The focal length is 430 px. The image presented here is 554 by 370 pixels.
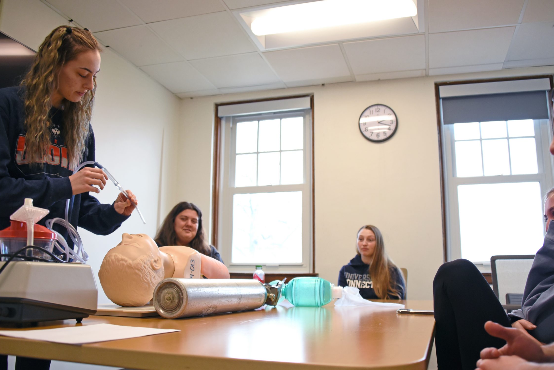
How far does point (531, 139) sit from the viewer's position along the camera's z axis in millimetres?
3867

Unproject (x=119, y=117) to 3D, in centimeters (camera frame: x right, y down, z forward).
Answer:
(-134, -57, 363)

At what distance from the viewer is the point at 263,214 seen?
4.41m

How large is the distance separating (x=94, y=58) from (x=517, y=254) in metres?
3.09

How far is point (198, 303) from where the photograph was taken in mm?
969

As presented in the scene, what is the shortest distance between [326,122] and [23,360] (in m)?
3.49

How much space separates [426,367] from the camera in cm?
52

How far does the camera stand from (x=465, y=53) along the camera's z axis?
360 centimetres

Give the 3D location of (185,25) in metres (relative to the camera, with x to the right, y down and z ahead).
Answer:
(-0.70, -1.21, 3.24)

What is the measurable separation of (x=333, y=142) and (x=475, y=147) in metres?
1.33

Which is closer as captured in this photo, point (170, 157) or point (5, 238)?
point (5, 238)

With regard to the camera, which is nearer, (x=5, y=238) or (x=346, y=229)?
(x=5, y=238)

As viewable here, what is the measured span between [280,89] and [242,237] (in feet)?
5.23

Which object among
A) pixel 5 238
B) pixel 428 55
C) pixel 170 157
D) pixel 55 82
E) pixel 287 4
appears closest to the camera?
pixel 5 238

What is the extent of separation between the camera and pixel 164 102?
4.38 m

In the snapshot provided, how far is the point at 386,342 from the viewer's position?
66 cm

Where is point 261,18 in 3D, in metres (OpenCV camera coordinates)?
(-0.12, -1.26, 3.24)

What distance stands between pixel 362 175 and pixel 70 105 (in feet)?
10.1

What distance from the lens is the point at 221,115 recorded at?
4.57 meters

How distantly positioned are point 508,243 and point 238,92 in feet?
9.81

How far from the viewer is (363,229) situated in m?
3.43

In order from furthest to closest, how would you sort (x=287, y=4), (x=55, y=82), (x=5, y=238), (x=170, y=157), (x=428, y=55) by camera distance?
(x=170, y=157)
(x=428, y=55)
(x=287, y=4)
(x=55, y=82)
(x=5, y=238)
